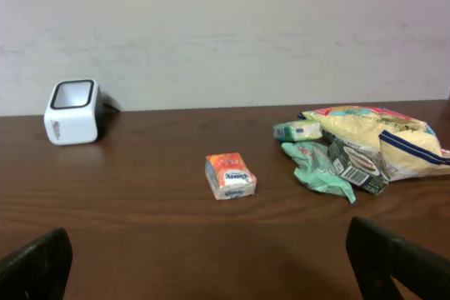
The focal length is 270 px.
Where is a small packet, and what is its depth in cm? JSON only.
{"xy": [232, 179], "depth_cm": 35.2}
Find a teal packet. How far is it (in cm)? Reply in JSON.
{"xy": [315, 173], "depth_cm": 36.5}
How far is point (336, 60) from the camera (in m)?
0.579
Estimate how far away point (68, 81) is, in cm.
52.0
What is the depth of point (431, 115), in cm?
55.3
